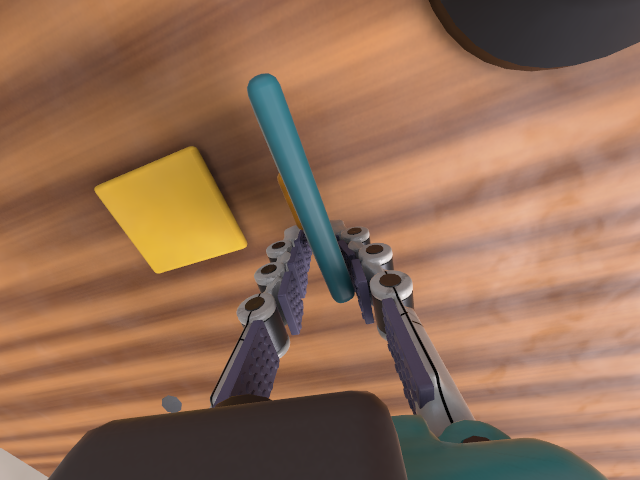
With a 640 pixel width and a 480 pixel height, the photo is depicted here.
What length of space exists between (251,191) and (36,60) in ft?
0.487

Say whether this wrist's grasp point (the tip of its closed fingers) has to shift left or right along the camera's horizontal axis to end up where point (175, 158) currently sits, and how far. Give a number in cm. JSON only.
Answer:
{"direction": "left", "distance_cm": 9.9}

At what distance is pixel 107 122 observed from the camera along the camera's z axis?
0.555ft

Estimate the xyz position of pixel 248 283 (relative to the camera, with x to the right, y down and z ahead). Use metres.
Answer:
(-0.062, 0.038, 0.220)

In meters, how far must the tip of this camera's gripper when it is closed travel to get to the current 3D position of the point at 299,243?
0.016

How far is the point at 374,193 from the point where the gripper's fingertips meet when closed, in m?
0.057

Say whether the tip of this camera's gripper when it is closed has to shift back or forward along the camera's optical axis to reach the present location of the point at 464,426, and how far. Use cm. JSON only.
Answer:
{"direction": "back", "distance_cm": 10.2}

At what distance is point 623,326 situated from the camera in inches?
8.19

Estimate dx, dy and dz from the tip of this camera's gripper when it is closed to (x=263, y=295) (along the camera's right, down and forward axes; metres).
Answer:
(-0.025, 0.016, -0.049)

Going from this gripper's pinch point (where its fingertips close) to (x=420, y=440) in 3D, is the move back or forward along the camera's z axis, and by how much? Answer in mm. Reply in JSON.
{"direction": "back", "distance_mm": 110}

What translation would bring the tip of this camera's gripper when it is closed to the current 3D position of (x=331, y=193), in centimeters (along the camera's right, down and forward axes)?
(0.5, -3.8, 2.9)

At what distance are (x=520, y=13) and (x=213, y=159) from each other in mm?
178

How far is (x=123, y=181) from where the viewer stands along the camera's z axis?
0.179 m

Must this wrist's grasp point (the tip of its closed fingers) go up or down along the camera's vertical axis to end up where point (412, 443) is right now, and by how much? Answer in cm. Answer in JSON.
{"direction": "down", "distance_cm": 2.6}

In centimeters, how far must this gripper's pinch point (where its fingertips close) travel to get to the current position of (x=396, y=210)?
6.5

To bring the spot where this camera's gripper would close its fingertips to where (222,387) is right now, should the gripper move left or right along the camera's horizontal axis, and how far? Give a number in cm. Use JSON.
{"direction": "left", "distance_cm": 2.9}

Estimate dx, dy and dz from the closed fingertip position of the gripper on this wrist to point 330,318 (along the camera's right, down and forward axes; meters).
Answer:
(0.007, 0.066, 0.081)

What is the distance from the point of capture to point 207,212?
184 millimetres

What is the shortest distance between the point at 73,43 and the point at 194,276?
0.169 m

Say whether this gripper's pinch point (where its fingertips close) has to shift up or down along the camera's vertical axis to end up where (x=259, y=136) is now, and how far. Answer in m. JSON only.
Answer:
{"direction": "up", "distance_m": 0.073}
